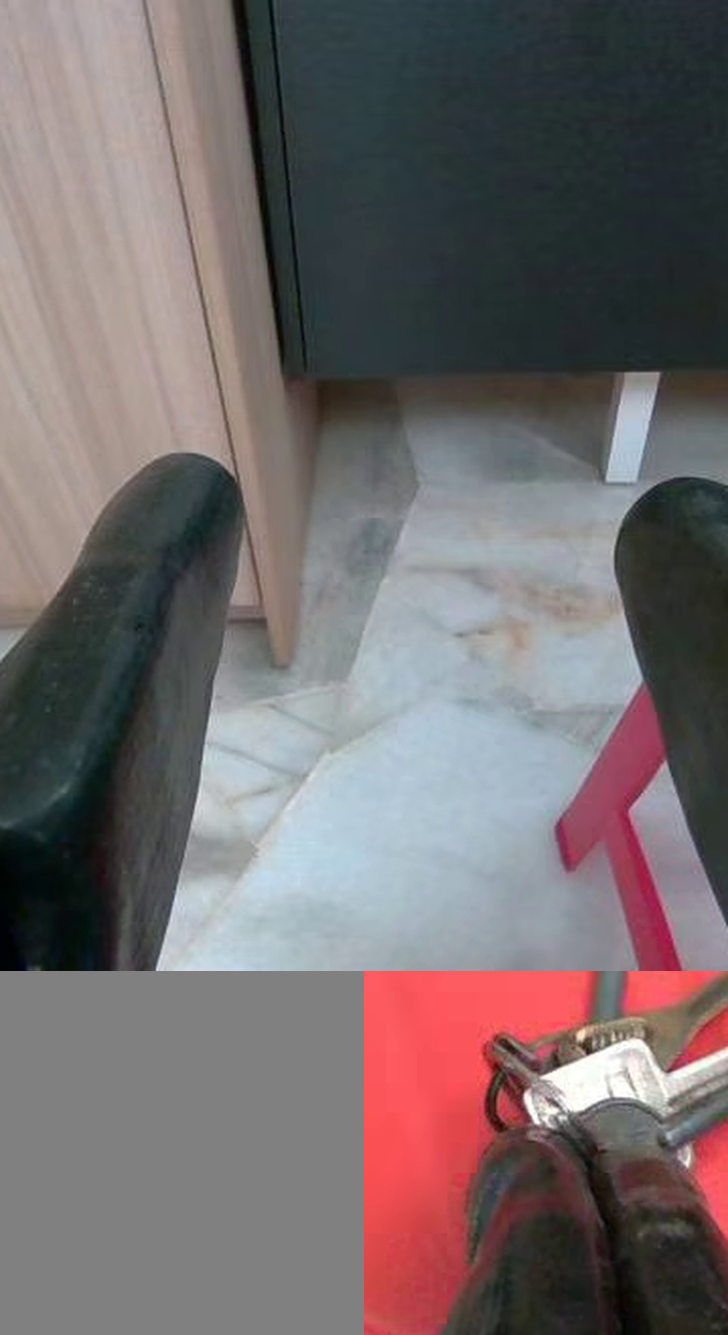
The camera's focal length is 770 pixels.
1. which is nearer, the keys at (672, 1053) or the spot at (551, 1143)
The spot at (551, 1143), it seems.
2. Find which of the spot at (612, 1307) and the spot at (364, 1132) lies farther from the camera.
Farther: the spot at (364, 1132)
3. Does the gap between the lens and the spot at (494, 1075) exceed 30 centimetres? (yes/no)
No
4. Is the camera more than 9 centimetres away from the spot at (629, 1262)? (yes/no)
No
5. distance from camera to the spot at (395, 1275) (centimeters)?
The camera is 13.7 centimetres from the spot at (395, 1275).
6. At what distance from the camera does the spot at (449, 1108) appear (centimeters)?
Looks like 14.7 centimetres.
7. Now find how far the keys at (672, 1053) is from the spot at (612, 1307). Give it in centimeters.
~7.7 centimetres
